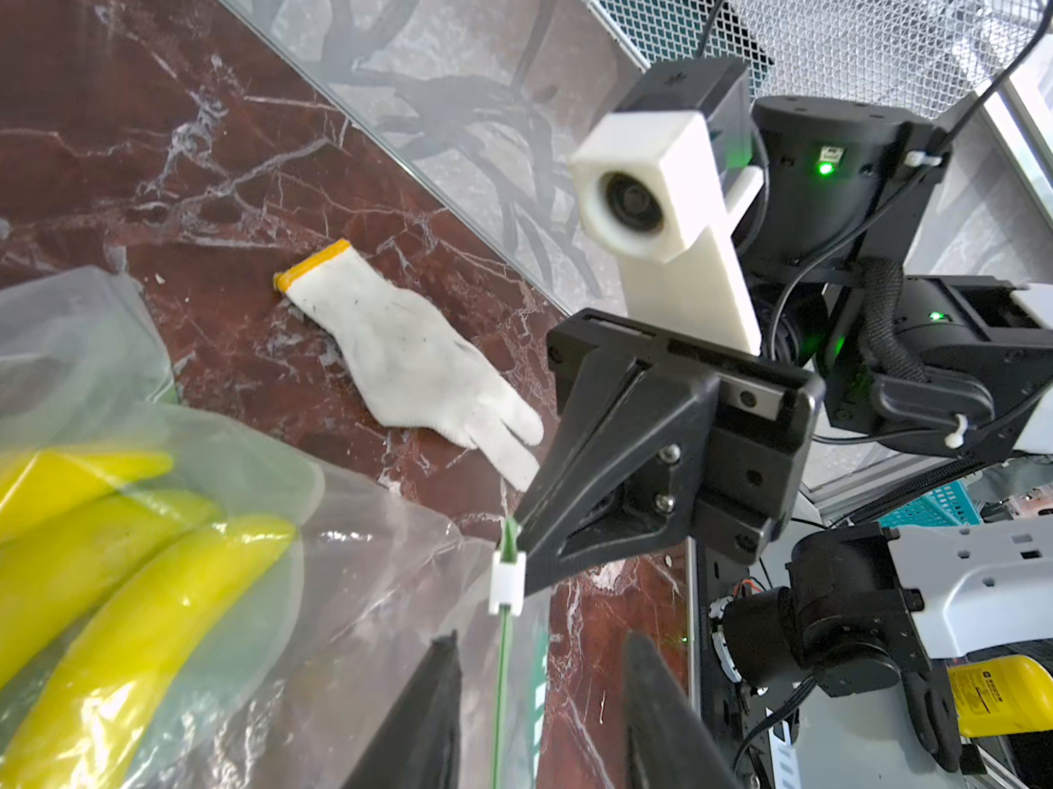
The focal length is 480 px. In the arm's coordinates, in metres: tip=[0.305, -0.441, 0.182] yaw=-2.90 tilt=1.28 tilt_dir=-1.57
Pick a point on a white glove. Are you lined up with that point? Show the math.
White glove: at (425, 378)
Spot straight below the gripper: (291, 753)
Gap right in the picture ≈ 0.017 m
Gap up in the picture ≈ 0.195 m
Picture right, in the arm's axes = (cos(yaw), sin(yaw)) = (cos(-2.90), sin(-2.90)) = (-0.971, -0.239)
Picture up, in the arm's axes = (-sin(yaw), cos(yaw)) = (0.239, -0.971)
Move = gap right × picture right + gap up × picture up = 0.017 × (-0.971, -0.239) + 0.195 × (0.239, -0.971) = (0.030, -0.193) m
Goal = tip + move = (0.305, -0.441) + (0.030, -0.193) = (0.335, -0.634) m
Distance to move = √(0.030² + (-0.193)²) = 0.195 m
Lined up (within 0.02 m)? 0.195 ≥ 0.02, so no
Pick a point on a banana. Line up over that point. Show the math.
Banana: at (71, 749)
Spot straight below the gripper: (291, 753)
Gap right in the picture ≈ -0.070 m
Gap up in the picture ≈ -0.005 m
Picture right, in the arm's axes = (cos(yaw), sin(yaw)) = (cos(-2.90), sin(-2.90)) = (-0.971, -0.239)
Picture up, in the arm's axes = (-sin(yaw), cos(yaw)) = (0.239, -0.971)
Move = gap right × picture right + gap up × picture up = -0.070 × (-0.971, -0.239) + (-0.005) × (0.239, -0.971) = (0.067, 0.022) m
Goal = tip + move = (0.305, -0.441) + (0.067, 0.022) = (0.372, -0.419) m
Distance to move = √(0.067² + 0.022²) = 0.071 m
Lined up already (within 0.02 m)? 0.071 ≥ 0.02, so no
